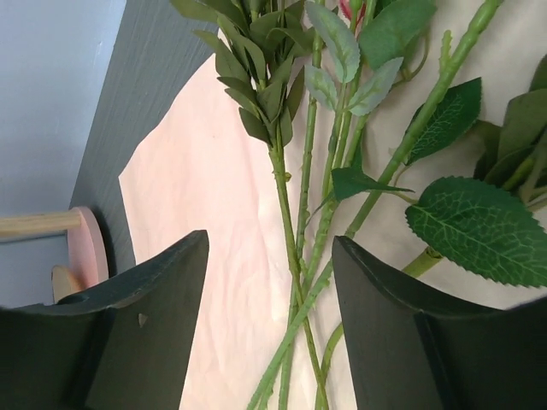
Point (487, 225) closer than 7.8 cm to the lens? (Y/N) N
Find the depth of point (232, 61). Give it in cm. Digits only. 17.5
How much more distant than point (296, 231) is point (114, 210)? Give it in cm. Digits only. 26.7
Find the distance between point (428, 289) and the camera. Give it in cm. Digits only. 8.7
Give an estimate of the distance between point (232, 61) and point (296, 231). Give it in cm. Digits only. 10.8
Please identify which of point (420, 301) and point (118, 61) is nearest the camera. point (420, 301)
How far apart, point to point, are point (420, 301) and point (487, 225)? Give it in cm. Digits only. 5.6
